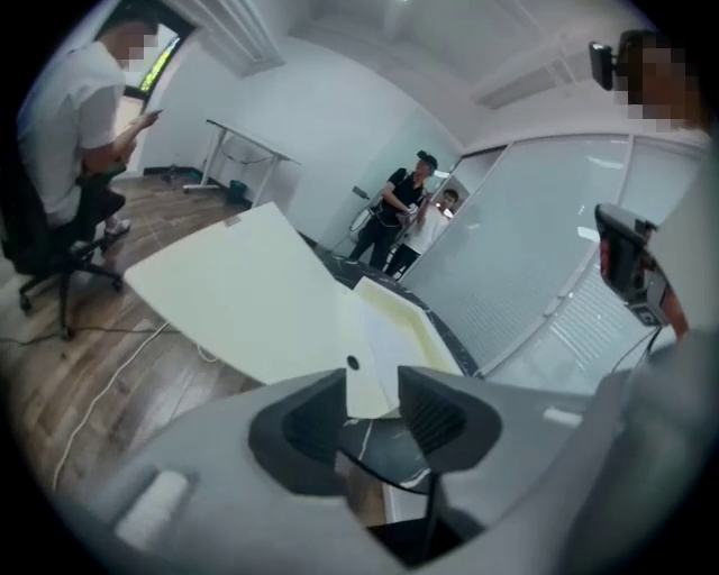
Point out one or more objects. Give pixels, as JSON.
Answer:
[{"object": "glass partition", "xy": [494, 236]}, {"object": "office chair", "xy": [46, 242]}]

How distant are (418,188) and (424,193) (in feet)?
0.396

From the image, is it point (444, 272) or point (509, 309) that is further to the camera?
point (444, 272)

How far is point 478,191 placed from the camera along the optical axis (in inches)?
47.87

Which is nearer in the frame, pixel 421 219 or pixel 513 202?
pixel 513 202

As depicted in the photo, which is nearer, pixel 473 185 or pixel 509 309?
pixel 509 309

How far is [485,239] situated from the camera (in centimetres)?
94.8

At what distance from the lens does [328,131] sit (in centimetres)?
161.0

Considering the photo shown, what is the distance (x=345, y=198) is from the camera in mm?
2017

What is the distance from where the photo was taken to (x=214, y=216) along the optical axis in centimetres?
133.3

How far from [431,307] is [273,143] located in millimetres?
2577

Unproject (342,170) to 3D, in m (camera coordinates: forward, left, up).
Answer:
(1.852, 0.303, 1.442)

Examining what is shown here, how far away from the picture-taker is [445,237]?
134.3cm

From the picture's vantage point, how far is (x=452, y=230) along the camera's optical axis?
1307 mm

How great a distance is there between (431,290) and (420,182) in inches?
43.32

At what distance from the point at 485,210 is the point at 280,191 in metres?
2.293

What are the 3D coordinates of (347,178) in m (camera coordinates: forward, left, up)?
(1.900, 0.235, 1.353)

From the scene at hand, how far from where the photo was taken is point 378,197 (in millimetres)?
1921
